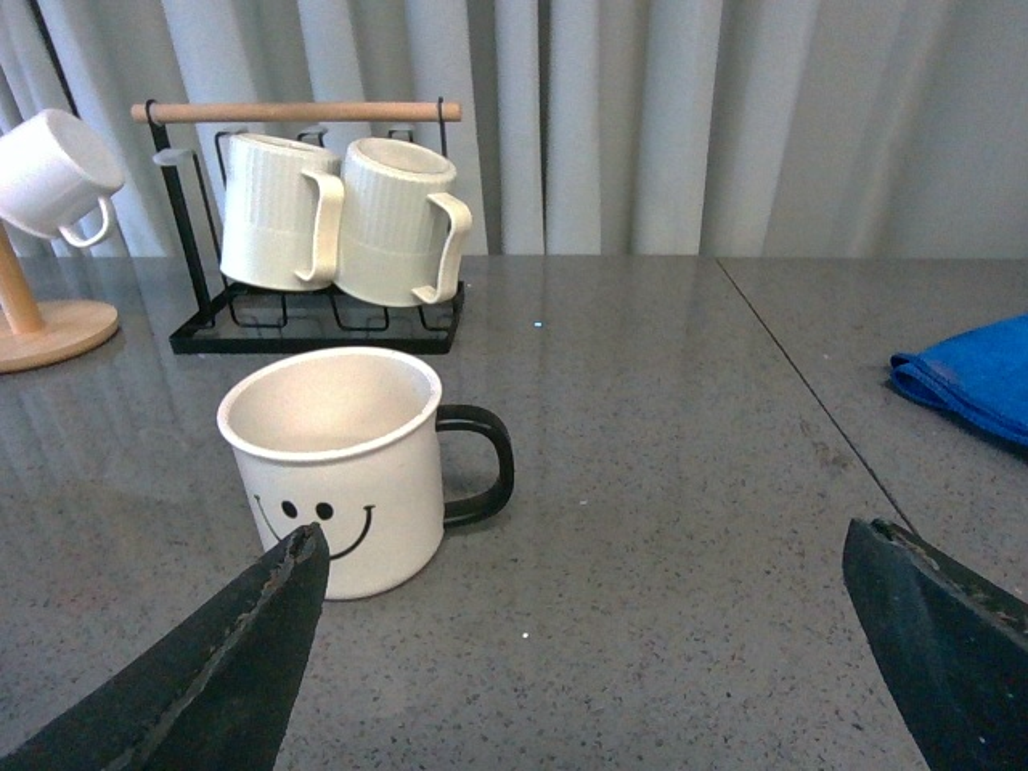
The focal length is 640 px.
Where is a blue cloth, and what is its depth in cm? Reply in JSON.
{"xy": [977, 373], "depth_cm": 42.2}
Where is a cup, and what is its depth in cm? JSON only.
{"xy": [341, 468], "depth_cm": 24.8}
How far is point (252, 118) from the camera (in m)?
0.48
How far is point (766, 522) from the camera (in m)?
0.33
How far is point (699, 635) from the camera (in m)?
0.27
